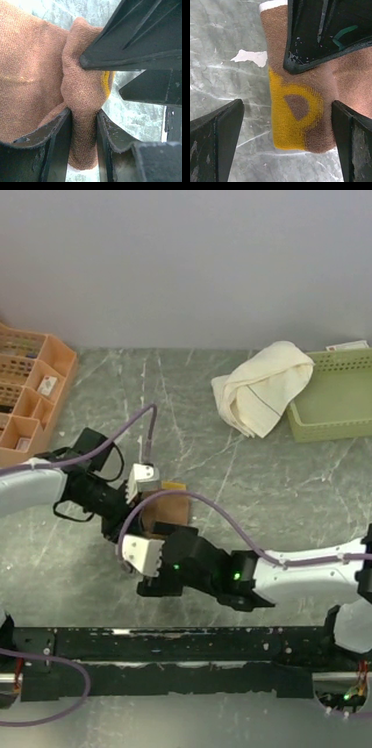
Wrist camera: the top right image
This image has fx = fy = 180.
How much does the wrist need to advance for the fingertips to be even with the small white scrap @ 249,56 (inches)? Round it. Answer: 2 inches
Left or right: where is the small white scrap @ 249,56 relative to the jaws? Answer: Left
